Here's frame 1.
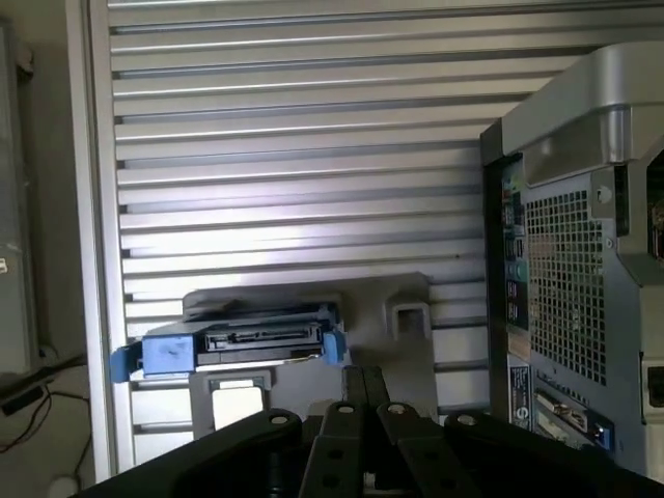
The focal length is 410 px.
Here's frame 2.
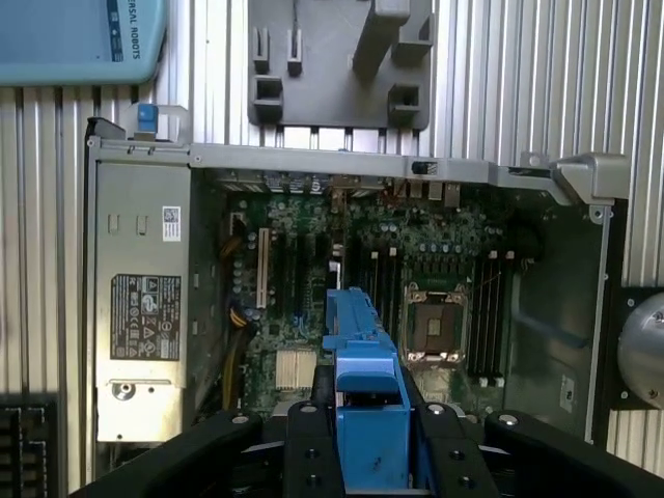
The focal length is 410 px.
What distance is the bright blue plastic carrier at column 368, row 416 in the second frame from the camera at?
11.1 centimeters
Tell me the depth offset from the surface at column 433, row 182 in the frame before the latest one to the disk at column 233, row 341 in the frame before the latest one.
-15.2 centimeters
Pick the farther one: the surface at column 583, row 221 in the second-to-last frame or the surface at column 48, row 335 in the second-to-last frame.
the surface at column 48, row 335 in the second-to-last frame
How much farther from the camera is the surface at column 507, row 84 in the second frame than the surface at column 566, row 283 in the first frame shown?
22.2 centimeters
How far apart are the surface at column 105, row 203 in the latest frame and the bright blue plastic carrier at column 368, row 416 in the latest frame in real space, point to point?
26.4 centimeters
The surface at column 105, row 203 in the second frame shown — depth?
29.3 centimeters
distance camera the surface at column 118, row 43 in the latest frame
41.1 centimeters
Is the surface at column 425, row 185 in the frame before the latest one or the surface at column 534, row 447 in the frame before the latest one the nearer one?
the surface at column 534, row 447 in the frame before the latest one
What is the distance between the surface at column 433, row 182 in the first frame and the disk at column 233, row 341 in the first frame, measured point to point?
23.3 centimeters
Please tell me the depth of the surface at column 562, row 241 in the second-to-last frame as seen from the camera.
26.0 centimeters
